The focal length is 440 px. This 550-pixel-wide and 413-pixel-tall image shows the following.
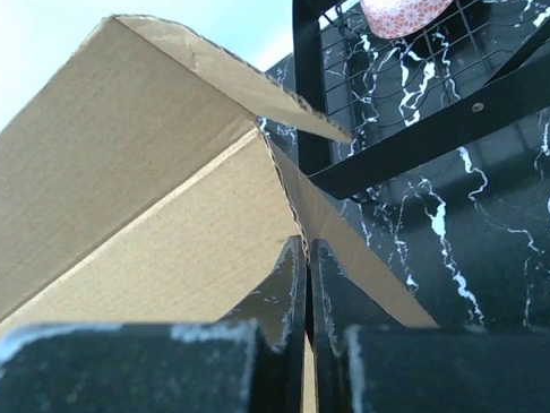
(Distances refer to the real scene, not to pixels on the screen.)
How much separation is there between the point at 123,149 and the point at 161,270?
63 mm

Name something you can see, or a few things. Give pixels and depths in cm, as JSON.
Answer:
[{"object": "cardboard", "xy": [152, 211], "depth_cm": 19.1}]

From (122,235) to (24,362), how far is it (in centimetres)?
17.3

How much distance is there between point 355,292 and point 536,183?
26.6cm

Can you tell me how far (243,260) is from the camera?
0.20 metres

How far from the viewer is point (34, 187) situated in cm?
18.2

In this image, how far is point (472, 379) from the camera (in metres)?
0.03

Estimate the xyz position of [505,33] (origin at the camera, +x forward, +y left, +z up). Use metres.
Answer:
(0.369, -0.204, 0.153)

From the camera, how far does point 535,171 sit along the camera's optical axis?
30.3 cm

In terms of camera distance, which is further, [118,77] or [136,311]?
[136,311]

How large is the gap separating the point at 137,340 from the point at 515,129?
0.36 metres

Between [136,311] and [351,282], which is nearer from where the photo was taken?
[351,282]

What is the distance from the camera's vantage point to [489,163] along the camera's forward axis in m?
0.33

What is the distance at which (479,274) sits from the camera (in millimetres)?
305

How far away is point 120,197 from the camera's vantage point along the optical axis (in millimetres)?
187

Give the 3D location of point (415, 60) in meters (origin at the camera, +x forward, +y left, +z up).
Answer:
(0.436, -0.143, 0.149)

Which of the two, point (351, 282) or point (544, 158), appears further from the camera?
point (544, 158)

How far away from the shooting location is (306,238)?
135mm
